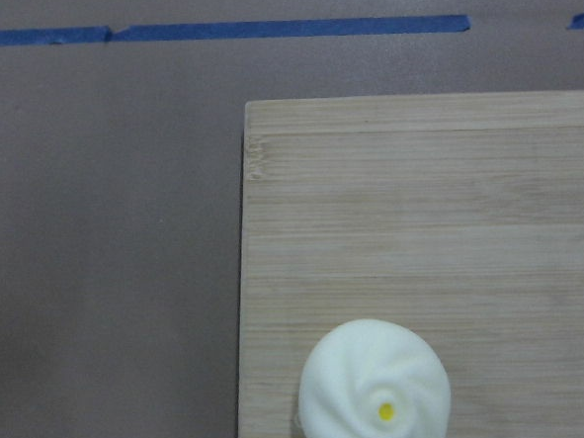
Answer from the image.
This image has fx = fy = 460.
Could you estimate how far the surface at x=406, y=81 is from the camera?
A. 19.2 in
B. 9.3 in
B. 9.3 in
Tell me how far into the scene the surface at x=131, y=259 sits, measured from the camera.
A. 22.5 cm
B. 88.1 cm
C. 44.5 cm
A. 22.5 cm
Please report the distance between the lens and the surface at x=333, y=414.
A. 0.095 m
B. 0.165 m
B. 0.165 m
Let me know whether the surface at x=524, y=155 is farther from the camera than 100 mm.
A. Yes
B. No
A. Yes
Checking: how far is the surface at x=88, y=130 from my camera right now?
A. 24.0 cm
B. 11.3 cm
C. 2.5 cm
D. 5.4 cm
A. 24.0 cm
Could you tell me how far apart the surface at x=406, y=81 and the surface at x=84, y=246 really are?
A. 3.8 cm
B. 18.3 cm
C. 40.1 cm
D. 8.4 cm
B. 18.3 cm
